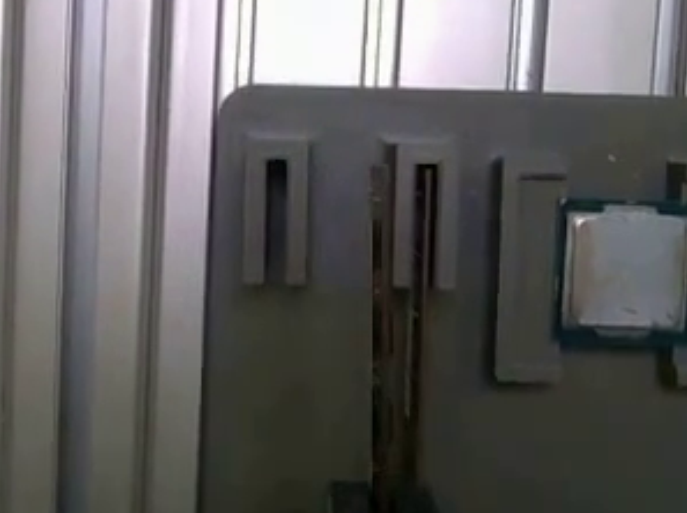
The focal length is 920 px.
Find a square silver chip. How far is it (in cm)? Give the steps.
Location: (628, 253)
Endpoints: (623, 334), (630, 204)
Size in the image = sqrt((630 - 623)**2 + (334 - 204)**2) = 130 px
True size ~ 3.3 cm
Distance = focal length * true size / size in the image = 920 * 3.3 / 130 = 23.4 cm
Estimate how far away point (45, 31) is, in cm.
24.3
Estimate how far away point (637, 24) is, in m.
0.245
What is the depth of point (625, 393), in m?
0.245
